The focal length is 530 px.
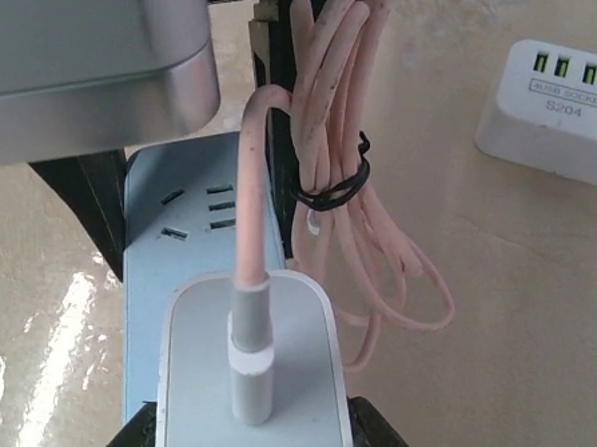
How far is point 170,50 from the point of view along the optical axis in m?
0.05

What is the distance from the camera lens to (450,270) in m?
0.24

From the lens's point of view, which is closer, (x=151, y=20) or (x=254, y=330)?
(x=151, y=20)

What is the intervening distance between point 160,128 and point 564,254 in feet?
0.77

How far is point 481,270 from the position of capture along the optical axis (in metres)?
0.24

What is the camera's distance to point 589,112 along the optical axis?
245 mm

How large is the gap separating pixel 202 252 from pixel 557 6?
0.28 meters

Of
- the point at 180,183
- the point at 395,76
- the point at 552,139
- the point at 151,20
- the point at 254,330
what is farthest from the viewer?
the point at 395,76

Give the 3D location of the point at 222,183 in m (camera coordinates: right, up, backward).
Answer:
(-0.023, 0.012, -0.154)

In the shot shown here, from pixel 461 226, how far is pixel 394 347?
0.07 metres

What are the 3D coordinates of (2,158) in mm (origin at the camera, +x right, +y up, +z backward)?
(-35, 8, -59)

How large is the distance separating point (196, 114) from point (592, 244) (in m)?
0.24

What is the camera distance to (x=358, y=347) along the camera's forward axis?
9.04 inches

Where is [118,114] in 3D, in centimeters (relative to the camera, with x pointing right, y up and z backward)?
(-2.0, 1.2, -5.7)

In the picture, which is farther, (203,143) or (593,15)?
(593,15)

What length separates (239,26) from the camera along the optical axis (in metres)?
0.31

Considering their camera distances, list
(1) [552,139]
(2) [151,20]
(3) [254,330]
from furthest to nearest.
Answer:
1. (1) [552,139]
2. (3) [254,330]
3. (2) [151,20]

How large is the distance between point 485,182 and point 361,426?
208mm

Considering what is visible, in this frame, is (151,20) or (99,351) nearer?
(151,20)

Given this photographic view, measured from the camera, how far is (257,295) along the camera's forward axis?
7.1cm

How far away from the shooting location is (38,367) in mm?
225

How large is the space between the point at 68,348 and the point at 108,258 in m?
0.11

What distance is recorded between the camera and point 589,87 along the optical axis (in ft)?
0.82
